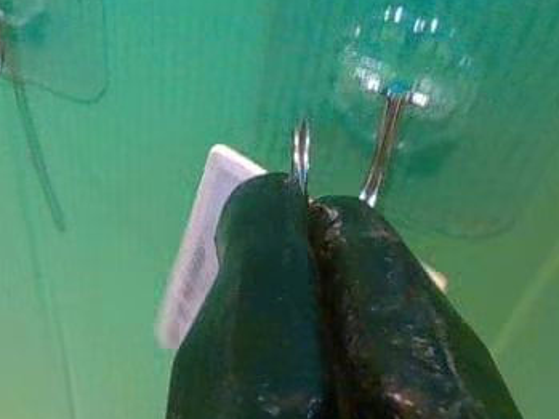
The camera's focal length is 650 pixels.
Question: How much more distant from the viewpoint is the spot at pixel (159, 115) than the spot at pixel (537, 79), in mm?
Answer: 49 mm.

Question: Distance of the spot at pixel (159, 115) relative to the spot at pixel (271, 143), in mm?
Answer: 35 mm.

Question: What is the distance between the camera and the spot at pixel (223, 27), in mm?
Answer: 157 mm.

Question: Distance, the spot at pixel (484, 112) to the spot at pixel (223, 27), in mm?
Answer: 65 mm.

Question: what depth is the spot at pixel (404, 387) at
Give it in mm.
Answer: 61 mm.

